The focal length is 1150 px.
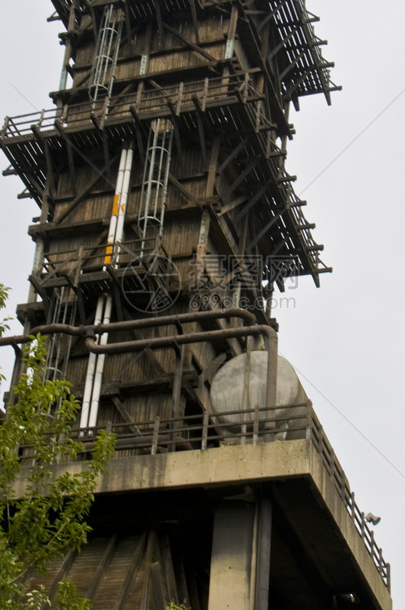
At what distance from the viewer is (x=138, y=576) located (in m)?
24.8

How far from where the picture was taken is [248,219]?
37.4 meters

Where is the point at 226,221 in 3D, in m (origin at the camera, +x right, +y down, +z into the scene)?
(0.73, -2.58, 35.42)

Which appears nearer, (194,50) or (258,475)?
(258,475)

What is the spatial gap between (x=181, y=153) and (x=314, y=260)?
7.14 metres

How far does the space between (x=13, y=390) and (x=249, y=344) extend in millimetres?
11563

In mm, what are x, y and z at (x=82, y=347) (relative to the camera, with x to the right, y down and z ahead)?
(-3316, 1174, 31866)

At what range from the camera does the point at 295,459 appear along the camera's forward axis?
23533 mm

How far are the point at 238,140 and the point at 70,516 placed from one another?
69.6ft

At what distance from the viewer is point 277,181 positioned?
3645cm

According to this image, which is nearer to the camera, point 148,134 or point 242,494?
point 242,494

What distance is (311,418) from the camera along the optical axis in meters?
24.5

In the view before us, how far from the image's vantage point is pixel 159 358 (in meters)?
30.7

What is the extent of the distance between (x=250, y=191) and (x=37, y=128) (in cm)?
702

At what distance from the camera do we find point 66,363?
31.7 m

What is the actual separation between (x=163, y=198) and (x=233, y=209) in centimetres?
365

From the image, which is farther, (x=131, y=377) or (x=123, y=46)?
(x=123, y=46)

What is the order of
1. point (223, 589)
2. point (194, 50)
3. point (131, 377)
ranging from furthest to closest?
point (194, 50)
point (131, 377)
point (223, 589)

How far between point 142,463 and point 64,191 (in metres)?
13.5

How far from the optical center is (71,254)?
34.0m

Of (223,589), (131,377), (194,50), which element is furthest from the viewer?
(194,50)

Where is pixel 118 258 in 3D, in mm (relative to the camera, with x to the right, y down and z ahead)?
(-2325, -1291, 32031)

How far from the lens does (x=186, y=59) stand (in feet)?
123
